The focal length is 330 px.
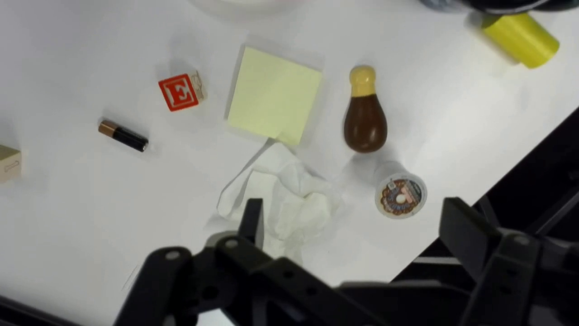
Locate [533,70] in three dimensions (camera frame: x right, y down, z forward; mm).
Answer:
(232, -90, 318)

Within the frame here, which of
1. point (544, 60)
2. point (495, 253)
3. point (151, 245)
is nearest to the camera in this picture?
point (495, 253)

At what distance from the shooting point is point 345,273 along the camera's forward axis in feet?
1.385

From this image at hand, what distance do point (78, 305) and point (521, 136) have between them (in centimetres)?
59.1

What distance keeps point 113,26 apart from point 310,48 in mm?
189

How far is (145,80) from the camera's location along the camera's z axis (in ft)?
1.096

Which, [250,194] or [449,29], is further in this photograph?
[250,194]

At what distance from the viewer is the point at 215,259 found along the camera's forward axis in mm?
112

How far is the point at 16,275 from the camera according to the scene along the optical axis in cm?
44.5

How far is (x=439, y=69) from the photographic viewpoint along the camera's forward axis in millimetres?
321

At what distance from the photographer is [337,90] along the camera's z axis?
0.332m

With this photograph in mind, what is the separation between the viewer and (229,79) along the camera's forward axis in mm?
331

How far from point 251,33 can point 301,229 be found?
22.3 cm

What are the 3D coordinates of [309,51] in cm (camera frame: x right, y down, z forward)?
(1.8, -10.9, 31.8)

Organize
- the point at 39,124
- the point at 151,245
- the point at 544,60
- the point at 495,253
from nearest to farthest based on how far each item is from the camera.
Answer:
the point at 495,253, the point at 544,60, the point at 39,124, the point at 151,245

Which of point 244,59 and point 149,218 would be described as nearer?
point 244,59

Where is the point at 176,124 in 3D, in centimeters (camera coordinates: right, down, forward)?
(-12.1, -4.3, 35.1)

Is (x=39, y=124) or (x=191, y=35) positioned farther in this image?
(x=39, y=124)

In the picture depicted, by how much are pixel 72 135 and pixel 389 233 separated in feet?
1.230

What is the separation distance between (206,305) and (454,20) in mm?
317

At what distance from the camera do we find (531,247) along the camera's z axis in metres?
0.111

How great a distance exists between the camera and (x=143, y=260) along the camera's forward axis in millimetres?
425

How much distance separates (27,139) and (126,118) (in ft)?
0.389
